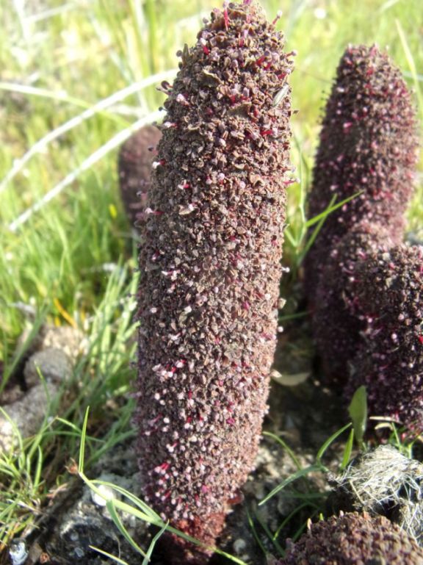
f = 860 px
Query: Guess how far the shorter flower spike at <363, 153> is from the lens. Report lengths in inches.
Result: Approximately 10.9 inches.
Query: which of the green grass blade at <291, 480> and the small stone at <48, 366> does the camera see from farther away
Result: That's the small stone.
Query: Quick one: the point at <268, 153> or the point at <87, 402>, which is farther out from the camera?
Result: It would be the point at <87, 402>.
